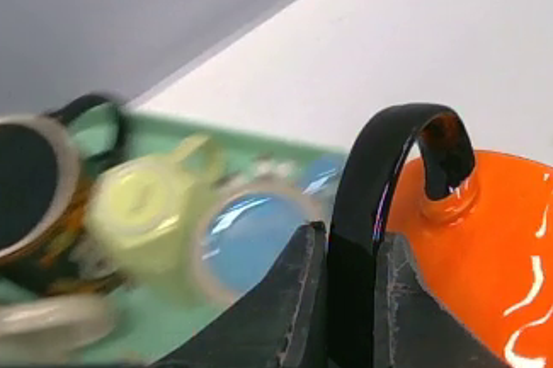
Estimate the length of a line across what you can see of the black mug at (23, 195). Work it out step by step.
Physical size ≈ 11.2 cm
Opposite edges: (20, 286), (26, 114)
Size in pixels = sqrt((26 - 20)^2 + (286 - 114)^2) = 172 px
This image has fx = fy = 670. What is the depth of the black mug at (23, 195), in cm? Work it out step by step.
Depth = focal length * physical size / size in pixels = 670 * 11.2 / 172 = 43.6 cm
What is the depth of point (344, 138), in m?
0.54
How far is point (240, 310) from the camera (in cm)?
9.4
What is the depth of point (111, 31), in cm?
52.2
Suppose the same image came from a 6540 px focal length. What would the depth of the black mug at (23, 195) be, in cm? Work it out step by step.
Depth = focal length * physical size / size in pixels = 6540 * 11.2 / 172 = 425.9 cm
